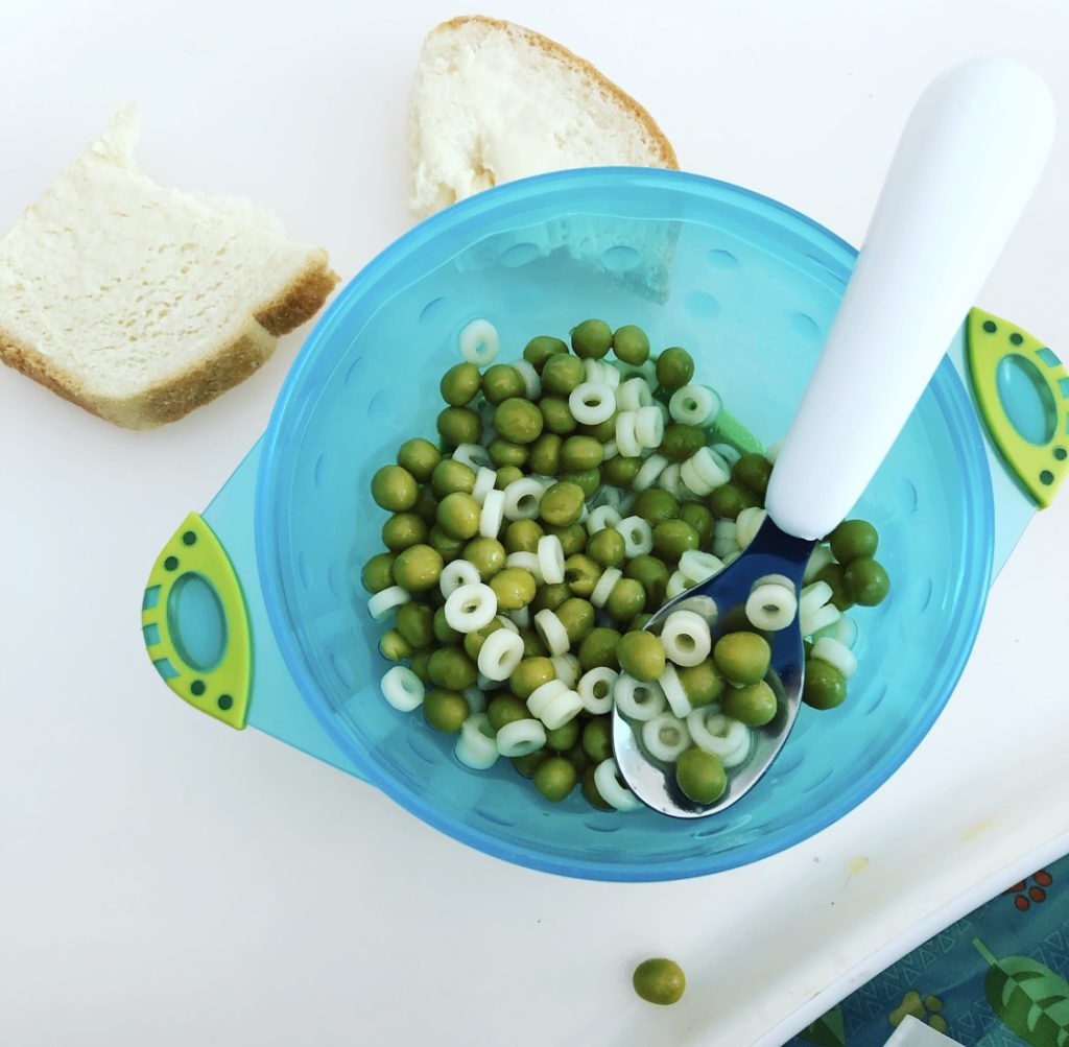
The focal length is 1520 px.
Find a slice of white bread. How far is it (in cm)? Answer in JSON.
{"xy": [516, 114], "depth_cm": 32.7}
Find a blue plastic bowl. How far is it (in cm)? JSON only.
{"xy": [758, 372], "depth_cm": 31.6}
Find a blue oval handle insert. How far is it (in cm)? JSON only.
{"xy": [198, 623], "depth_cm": 27.8}
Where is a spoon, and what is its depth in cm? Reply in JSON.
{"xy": [891, 357], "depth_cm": 22.0}
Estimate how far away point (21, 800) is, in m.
0.314
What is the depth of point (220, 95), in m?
0.341
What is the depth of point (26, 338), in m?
0.324
